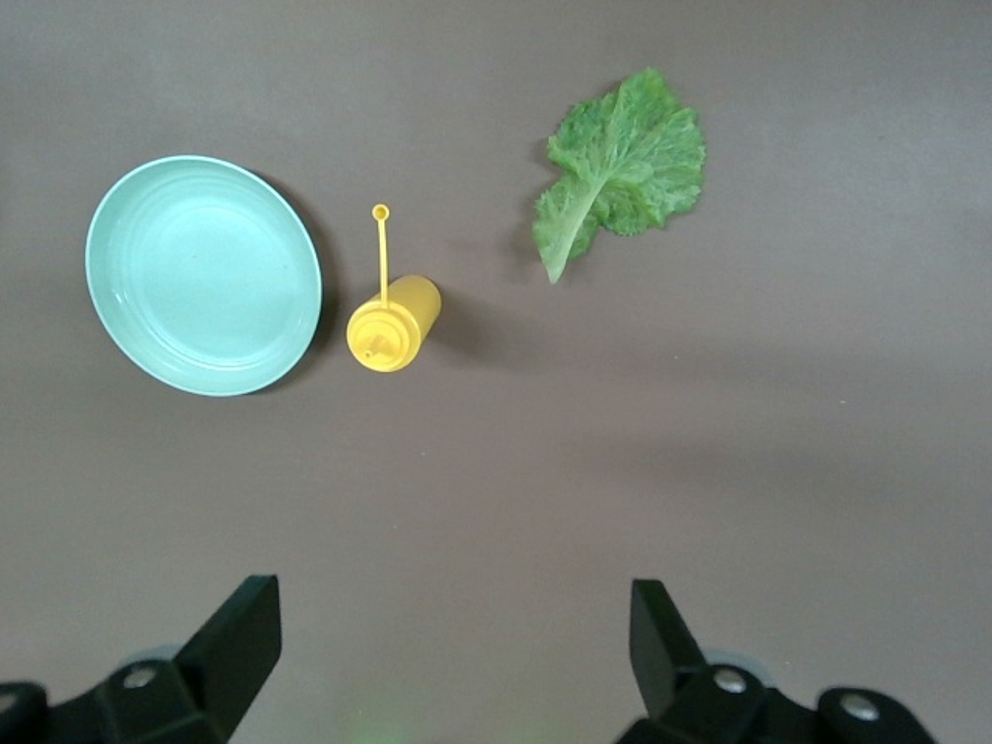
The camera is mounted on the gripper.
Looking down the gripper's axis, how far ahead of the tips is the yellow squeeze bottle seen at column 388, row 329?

About 8.6 in along the axis.

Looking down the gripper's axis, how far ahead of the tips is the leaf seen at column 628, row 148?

About 12.7 in along the axis.

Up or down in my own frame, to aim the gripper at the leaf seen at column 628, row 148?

You'd move up.

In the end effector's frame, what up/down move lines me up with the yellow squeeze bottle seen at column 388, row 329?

The gripper should go 2.5 in up.

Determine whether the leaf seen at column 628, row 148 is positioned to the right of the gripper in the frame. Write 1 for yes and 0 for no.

1

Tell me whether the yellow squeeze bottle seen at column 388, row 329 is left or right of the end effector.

Looks like left.

